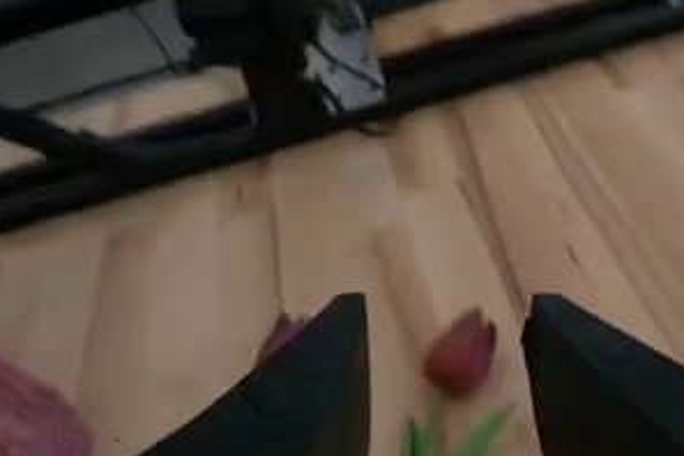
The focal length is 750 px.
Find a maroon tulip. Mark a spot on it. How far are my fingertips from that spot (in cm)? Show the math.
Where the fingertips would meet: at (458, 324), depth: about 10.9 cm
Maroon tulip: at (461, 351), depth: about 38.7 cm
Ahead = object depth - fingertip depth = 38.7 - 10.9 = 27.8 cm
Right of the fingertips: about 2.9 cm
Down from the fingertips: about 6.1 cm
Straight-line distance = sqrt(ahead^2 + right^2 + down^2) = sqrt(27.8^2 + 2.9^2 + 6.1^2) = 28.6 cm
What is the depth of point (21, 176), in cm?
64.2
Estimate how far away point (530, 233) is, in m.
0.478
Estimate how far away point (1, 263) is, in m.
0.587
